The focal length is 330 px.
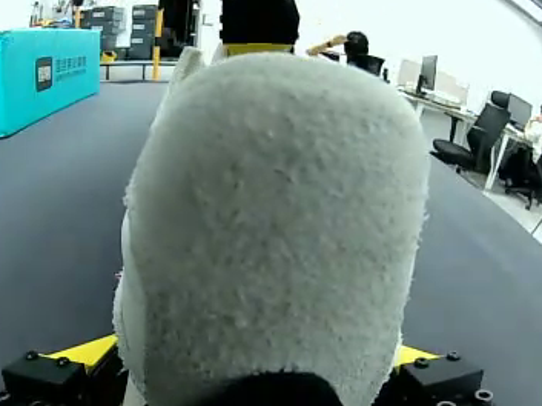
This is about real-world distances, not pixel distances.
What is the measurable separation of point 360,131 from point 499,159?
13.788 feet

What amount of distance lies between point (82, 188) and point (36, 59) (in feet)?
1.068

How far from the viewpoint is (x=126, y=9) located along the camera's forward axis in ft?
7.644

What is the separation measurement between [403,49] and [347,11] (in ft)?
2.453

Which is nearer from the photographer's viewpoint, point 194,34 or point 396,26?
point 194,34

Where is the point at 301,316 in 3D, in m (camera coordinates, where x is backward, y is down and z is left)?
(-0.055, 0.020, -0.006)

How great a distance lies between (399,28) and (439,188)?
3.369 meters

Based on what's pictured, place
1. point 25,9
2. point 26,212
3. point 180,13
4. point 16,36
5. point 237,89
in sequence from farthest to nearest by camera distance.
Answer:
point 25,9
point 180,13
point 16,36
point 26,212
point 237,89

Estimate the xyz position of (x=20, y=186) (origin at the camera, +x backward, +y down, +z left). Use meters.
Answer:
(-0.228, -0.017, 0.223)

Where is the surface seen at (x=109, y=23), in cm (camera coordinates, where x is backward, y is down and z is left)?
(-228.5, -160.3, 137.5)

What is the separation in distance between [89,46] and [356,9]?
3.041m

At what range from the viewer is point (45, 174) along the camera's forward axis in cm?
25.7

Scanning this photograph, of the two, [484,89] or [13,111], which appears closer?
[13,111]

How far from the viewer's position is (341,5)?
2768mm

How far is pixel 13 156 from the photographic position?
28.7cm

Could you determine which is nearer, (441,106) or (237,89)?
(237,89)

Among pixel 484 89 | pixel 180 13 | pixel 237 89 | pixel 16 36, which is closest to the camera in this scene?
pixel 237 89

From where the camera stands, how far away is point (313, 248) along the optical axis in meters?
0.053

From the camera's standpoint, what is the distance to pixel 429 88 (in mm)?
2891

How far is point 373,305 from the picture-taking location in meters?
0.058

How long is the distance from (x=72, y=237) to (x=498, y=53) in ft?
15.467

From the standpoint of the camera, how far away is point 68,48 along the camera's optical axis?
47.6 centimetres

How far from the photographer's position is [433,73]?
270.9 centimetres
